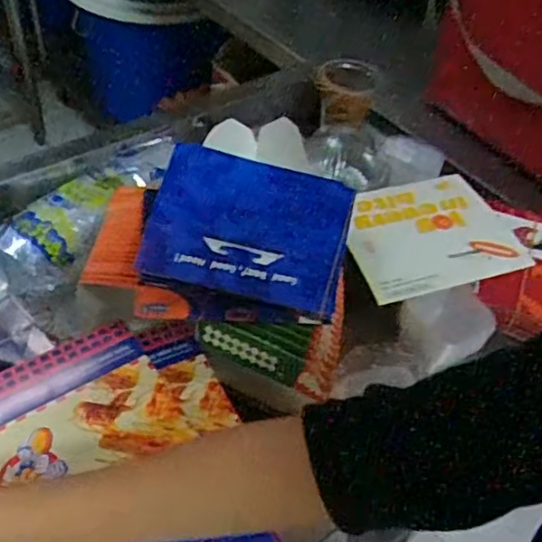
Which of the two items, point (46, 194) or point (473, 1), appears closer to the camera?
point (46, 194)

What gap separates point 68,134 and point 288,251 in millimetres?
1652

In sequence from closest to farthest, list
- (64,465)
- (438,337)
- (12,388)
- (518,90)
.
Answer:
(64,465), (12,388), (438,337), (518,90)

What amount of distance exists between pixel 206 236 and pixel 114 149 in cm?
24.4

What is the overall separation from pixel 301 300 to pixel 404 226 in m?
0.19

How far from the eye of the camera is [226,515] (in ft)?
1.19

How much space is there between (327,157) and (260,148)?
9.9 centimetres

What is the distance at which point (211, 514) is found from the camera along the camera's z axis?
360 mm

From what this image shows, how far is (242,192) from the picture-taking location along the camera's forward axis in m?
0.60

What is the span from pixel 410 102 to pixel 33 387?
2.301 feet

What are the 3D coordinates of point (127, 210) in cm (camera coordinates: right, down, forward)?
(-14.3, -6.0, 61.8)

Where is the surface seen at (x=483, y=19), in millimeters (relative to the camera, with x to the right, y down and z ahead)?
(286, -338, 842)

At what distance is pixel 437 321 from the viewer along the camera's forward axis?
661mm

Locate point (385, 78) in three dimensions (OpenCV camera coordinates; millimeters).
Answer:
(167, -283, 917)

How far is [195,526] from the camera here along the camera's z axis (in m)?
0.36

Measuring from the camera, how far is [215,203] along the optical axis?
583 mm

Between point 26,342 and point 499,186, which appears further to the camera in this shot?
point 499,186

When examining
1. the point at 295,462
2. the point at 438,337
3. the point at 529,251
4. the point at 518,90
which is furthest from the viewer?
the point at 518,90

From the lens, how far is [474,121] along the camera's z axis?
1.00 m

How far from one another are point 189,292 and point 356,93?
45.8 cm

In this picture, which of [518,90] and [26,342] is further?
[518,90]

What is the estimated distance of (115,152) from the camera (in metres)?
0.73

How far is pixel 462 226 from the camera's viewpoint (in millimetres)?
681
